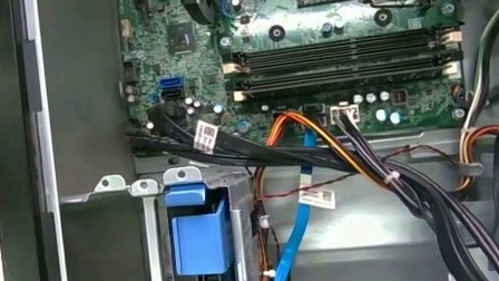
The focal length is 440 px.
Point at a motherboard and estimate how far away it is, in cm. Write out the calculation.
Position in the image: (265, 5)
Edges: (119, 18), (462, 18)
Size in the image = 462 - 119 = 343 px
True size ≈ 25.2 cm
Distance = focal length * true size / size in the image = 440 * 25.2 / 343 = 32.3 cm
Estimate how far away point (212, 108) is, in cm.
33.5
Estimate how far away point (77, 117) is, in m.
0.254
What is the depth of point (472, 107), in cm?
29.5
